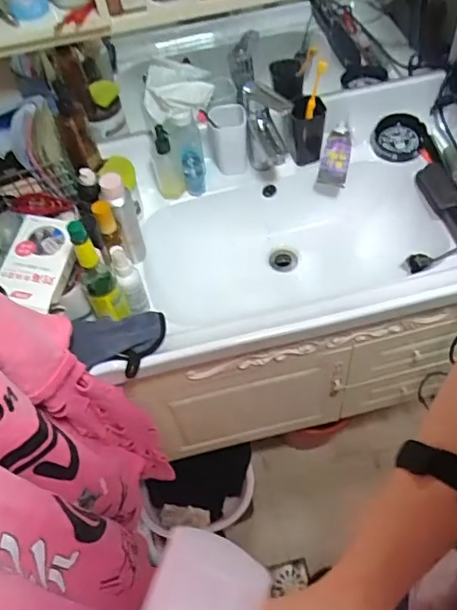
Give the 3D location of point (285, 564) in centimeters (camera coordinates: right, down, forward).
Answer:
(15.0, 67.5, 139.4)

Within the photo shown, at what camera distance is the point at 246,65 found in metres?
1.05

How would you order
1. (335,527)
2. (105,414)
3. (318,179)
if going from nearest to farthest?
1. (105,414)
2. (318,179)
3. (335,527)

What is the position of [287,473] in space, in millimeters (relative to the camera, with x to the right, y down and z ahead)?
(167, 476, 1514)

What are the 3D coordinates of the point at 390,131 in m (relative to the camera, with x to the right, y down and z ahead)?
(0.340, -0.365, 1.116)

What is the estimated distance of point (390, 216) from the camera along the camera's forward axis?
1.16 metres

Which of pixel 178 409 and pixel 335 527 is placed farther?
pixel 335 527

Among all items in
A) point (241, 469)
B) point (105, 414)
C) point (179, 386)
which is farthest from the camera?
point (241, 469)

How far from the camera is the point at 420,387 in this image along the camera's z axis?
47.13 inches

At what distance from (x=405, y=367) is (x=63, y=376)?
71.8 centimetres

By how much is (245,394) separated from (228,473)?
0.34m

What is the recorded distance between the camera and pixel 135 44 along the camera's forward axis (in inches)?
54.59

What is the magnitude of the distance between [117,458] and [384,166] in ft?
2.55

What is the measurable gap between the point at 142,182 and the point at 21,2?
0.42m

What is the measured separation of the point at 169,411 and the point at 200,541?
708mm

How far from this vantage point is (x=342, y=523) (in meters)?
1.45

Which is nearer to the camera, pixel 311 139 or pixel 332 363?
pixel 332 363

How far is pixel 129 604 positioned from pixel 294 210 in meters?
0.78

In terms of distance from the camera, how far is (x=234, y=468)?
1.29m

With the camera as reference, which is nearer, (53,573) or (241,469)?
(53,573)

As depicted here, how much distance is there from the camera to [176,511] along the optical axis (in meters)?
1.25

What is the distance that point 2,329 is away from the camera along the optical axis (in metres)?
0.58

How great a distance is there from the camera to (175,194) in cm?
106.2
